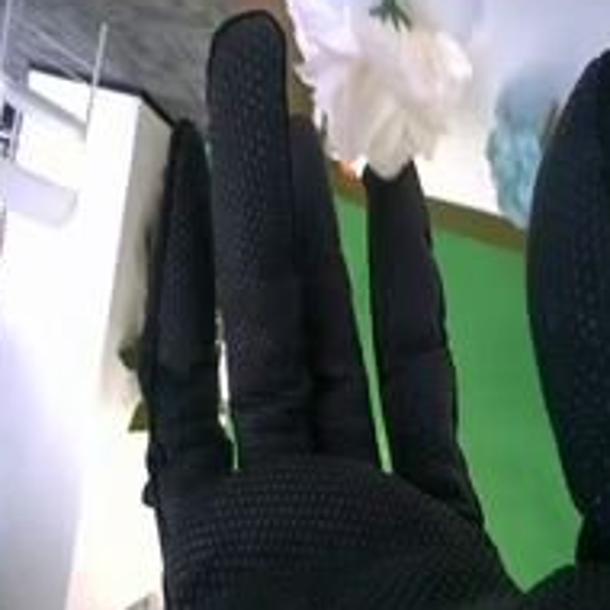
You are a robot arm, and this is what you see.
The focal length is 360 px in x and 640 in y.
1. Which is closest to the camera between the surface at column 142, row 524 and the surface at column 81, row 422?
the surface at column 81, row 422
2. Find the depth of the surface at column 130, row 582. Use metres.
~3.11 meters
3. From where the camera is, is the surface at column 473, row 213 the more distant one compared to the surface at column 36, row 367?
nope
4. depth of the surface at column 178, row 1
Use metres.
~1.77 meters
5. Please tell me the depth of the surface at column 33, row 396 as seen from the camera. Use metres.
~2.72 meters
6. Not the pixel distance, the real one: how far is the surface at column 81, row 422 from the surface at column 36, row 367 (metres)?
~0.44 meters
